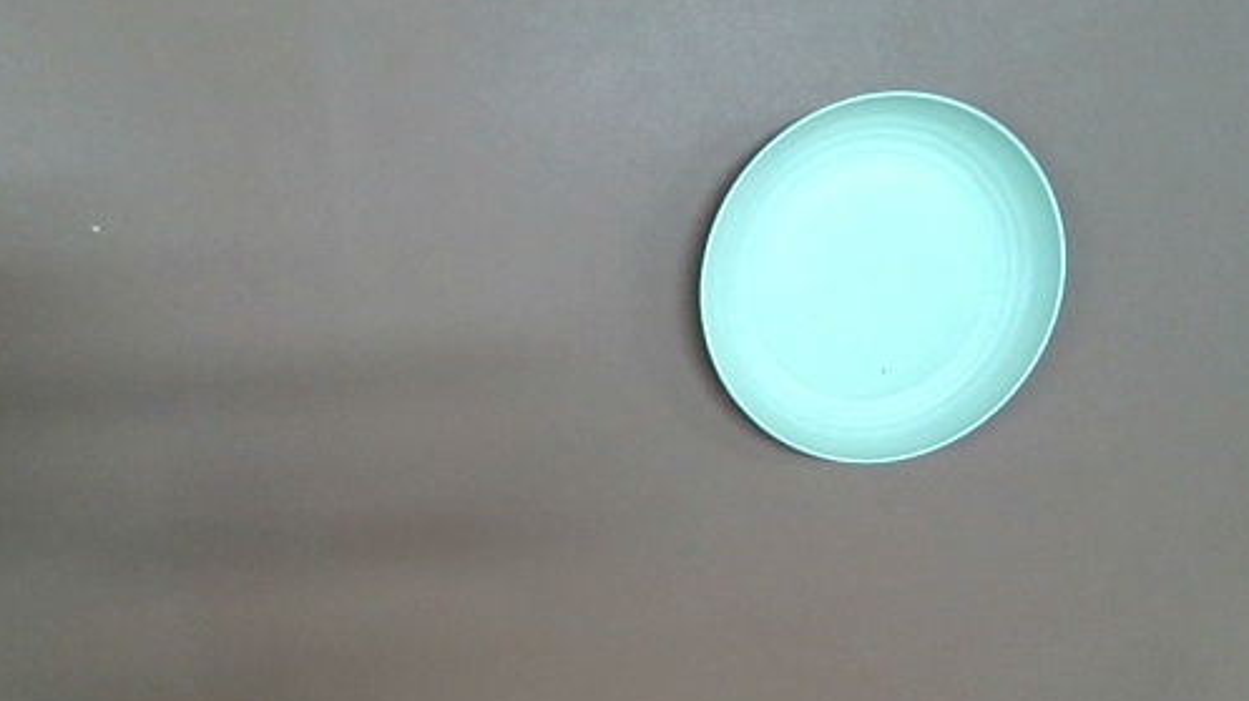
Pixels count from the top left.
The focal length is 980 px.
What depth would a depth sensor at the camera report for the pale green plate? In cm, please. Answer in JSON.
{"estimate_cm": 61.4}
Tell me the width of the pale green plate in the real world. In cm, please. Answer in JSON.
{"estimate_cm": 22.5}
